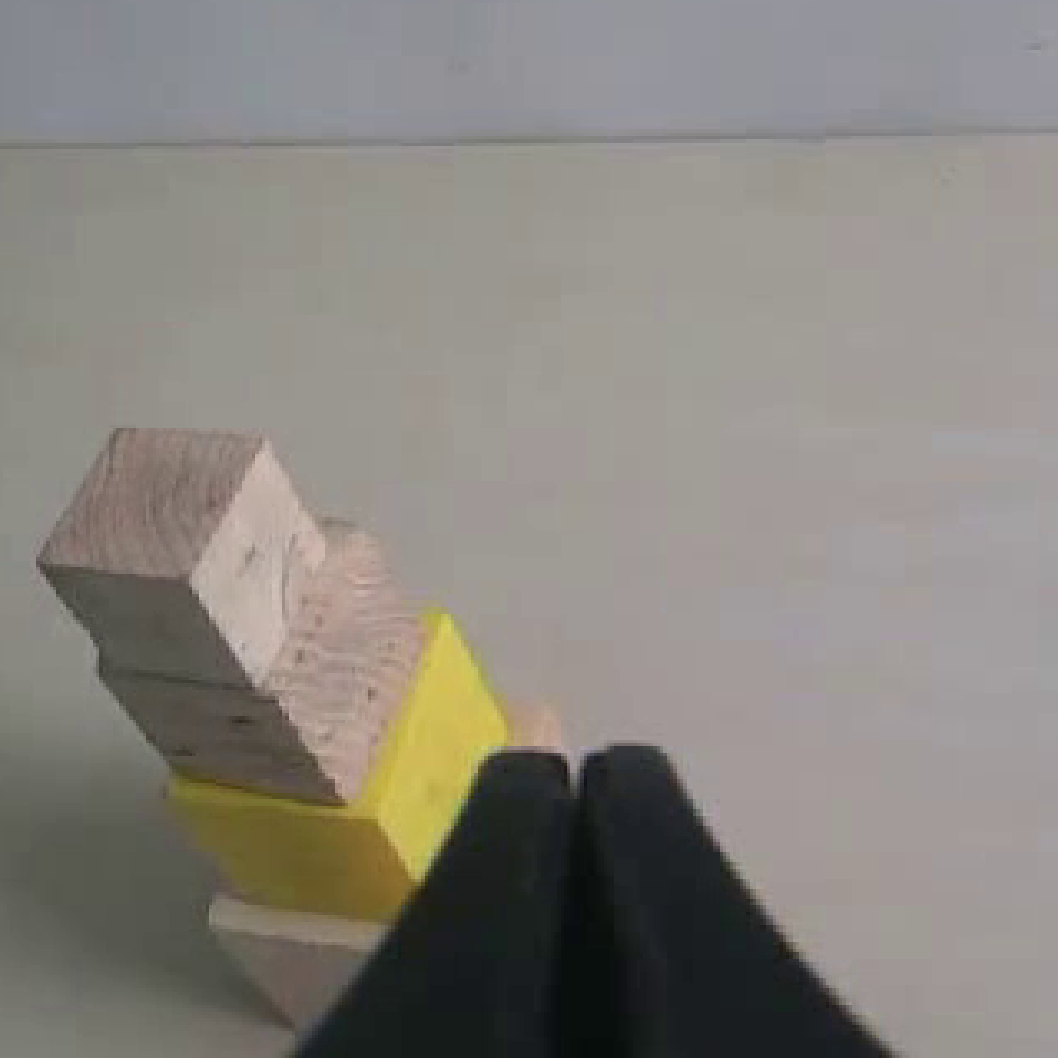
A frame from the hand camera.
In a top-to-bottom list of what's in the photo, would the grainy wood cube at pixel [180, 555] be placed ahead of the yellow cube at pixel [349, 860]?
yes
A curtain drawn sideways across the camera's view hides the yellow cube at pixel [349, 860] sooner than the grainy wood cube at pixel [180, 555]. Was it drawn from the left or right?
right
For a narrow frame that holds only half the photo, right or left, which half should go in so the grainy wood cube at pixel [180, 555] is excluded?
right
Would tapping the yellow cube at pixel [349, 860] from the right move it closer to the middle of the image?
no
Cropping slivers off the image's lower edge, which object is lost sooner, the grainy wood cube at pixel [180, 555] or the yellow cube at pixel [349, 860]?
the yellow cube
